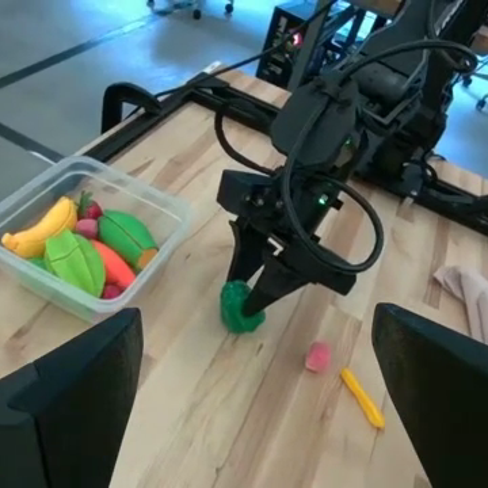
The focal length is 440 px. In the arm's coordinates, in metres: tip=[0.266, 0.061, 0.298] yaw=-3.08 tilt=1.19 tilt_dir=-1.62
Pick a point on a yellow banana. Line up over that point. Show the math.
Yellow banana: at (26, 243)
Spot straight below the gripper: below the picture
Gap right in the picture ≈ -0.146 m
Gap up in the picture ≈ 0.266 m
Picture right, in the arm's axes = (cos(yaw), sin(yaw)) = (cos(-3.08), sin(-3.08)) = (-0.998, -0.062)
Picture up, in the arm's axes = (-sin(yaw), cos(yaw)) = (0.062, -0.998)
Move = gap right * picture right + gap up * picture up = -0.146 * (-0.998, -0.062) + 0.266 * (0.062, -0.998) = (0.162, -0.256) m
Target = tip + move = (0.266, 0.061) + (0.162, -0.256) = (0.428, -0.195) m
Length of the move = sqrt(0.162^2 + (-0.256)^2) = 0.303 m
Lined up already (within 0.02 m)? 0.303 >= 0.02, so no
